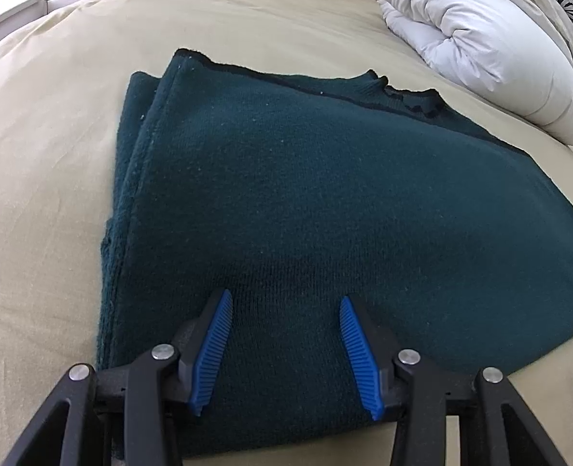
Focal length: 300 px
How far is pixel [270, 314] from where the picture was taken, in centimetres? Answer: 10.8 centimeters.
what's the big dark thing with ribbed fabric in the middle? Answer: a folded piece of knit clothing
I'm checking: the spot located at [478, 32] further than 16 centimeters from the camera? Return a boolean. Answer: True
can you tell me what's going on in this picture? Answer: a gripper with blue-tipped fingers is over a dark, folded knit garment lying on a beige fabric surface, with some whitish bunched cloth in the top right corner.
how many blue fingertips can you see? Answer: there are two blue fingertips.
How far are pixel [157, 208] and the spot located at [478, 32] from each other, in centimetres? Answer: 58.0 centimeters.
